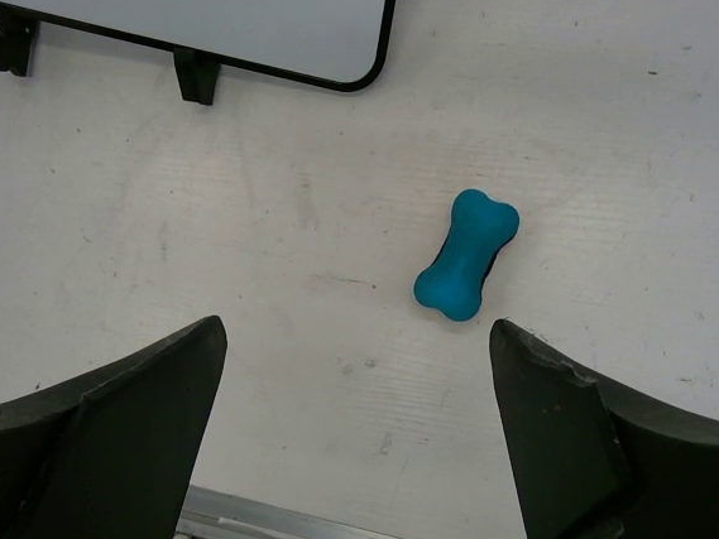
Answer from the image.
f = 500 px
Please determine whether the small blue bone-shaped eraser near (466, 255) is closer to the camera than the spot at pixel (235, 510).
yep
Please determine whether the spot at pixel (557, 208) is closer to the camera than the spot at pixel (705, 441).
nope
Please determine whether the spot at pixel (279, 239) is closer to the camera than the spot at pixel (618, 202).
nope
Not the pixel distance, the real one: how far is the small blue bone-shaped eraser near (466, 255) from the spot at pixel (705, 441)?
roughly 0.218 meters
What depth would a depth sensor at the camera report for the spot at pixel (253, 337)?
That's 0.330 meters.
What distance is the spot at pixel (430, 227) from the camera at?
Roughly 0.303 meters from the viewpoint.
